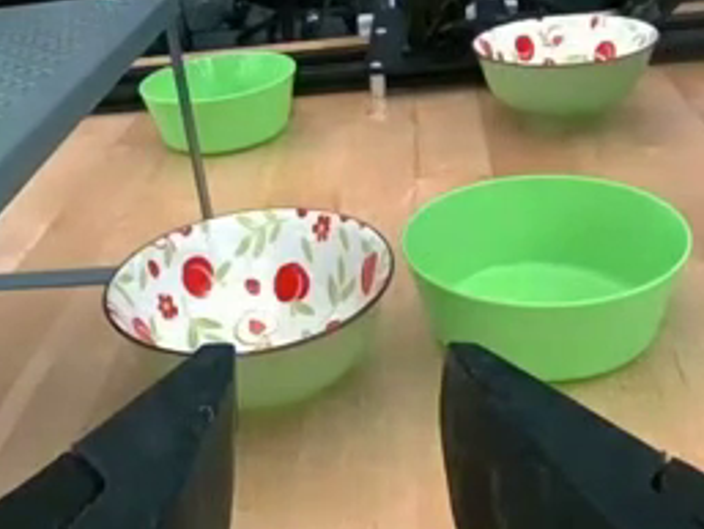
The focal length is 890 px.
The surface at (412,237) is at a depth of 0.42 metres.
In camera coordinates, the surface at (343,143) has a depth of 0.64 metres.
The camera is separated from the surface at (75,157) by 0.68 metres.
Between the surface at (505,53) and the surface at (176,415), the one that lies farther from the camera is the surface at (505,53).
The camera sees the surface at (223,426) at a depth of 0.08 metres.
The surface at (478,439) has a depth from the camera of 0.09 metres.
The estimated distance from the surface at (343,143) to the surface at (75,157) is 0.21 metres.
